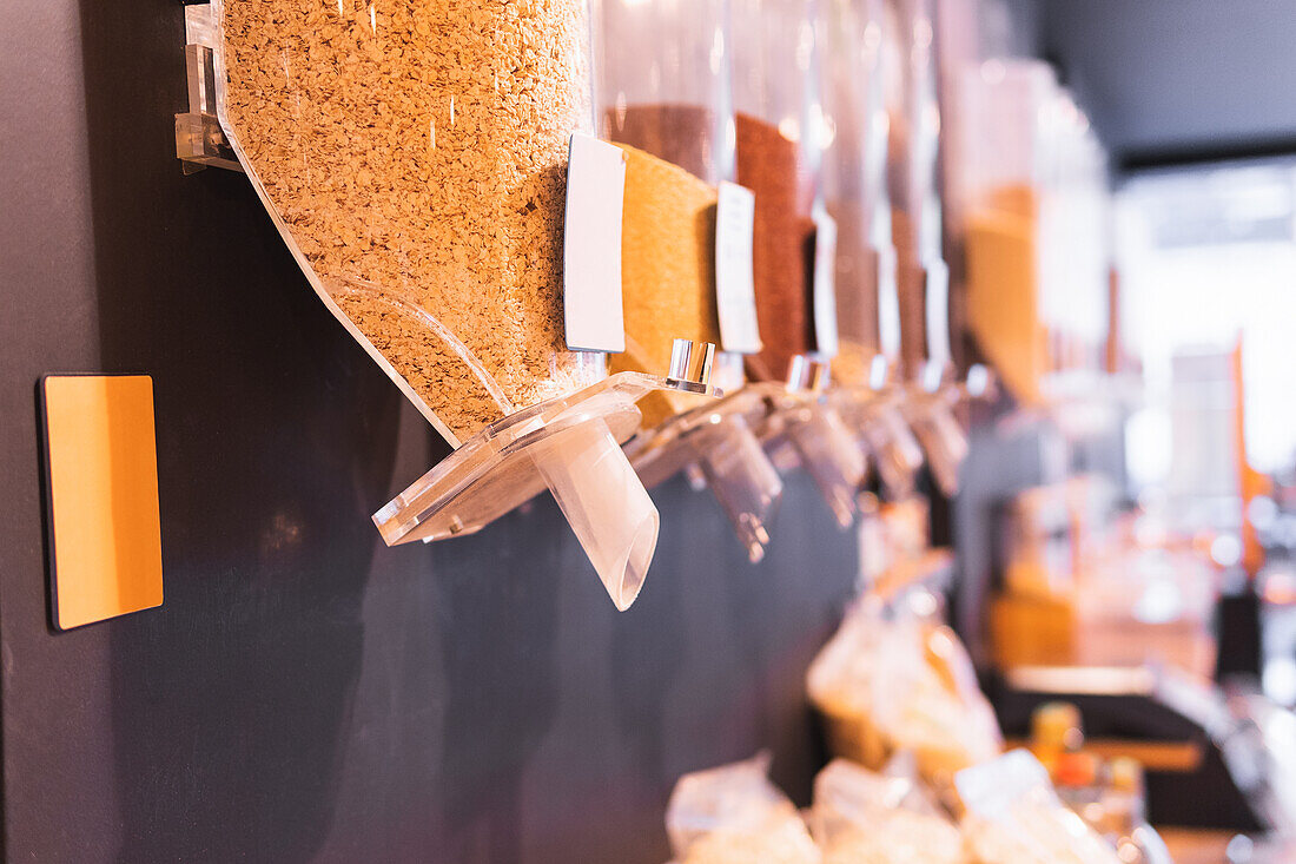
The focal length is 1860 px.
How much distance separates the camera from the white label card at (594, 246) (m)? Roughly 0.745 m from the viewpoint.
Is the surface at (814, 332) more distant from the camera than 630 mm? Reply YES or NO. YES
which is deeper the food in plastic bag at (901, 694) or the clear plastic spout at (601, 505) The food in plastic bag is deeper.
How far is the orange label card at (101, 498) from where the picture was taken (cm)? I'd estimate 71.1 cm.
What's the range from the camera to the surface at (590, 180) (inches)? Estimated at 29.3 in.
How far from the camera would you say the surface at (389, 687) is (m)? I'd say 0.909 m.
